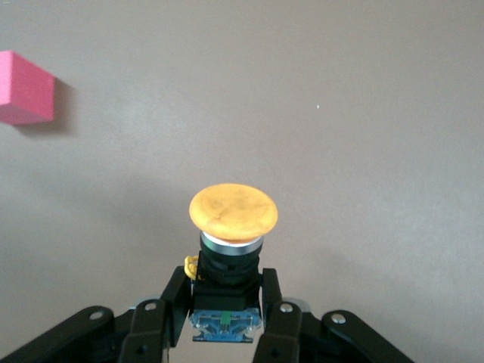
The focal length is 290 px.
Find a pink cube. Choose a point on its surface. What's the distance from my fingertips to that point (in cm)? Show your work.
Where the fingertips would meet: at (225, 295), depth ≈ 16.4 cm
Pink cube: at (26, 85), depth ≈ 31.8 cm
Forward = object depth - fingertip depth = 31.8 - 16.4 = 15.4 cm
Right of the fingertips ≈ -22.9 cm
Down from the fingertips ≈ -17.2 cm
Total distance = √(forward² + right² + down²) = √(15.4² + (-22.9)² + (-17.2)²) = 32.5 cm
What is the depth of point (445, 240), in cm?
28.6
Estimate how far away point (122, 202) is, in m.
0.335
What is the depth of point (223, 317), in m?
0.140
